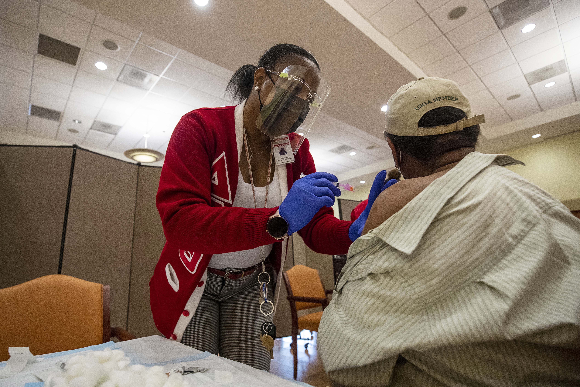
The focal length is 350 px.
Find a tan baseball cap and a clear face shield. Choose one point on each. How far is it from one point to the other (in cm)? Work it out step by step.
Tan baseball cap: at (425, 102), depth ≈ 73.7 cm
Clear face shield: at (293, 104), depth ≈ 98.3 cm
Offset across the image ≈ 28.4 cm
Depth offset = 98.3 - 73.7 = 24.6 cm
Distance = √(offset across the image² + depth offset²) = √(28.4² + 24.6²) = 37.6 cm
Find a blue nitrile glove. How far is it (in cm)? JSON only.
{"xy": [371, 200], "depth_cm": 84.6}
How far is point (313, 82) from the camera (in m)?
0.981
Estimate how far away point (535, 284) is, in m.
0.519
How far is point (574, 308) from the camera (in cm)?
49.9
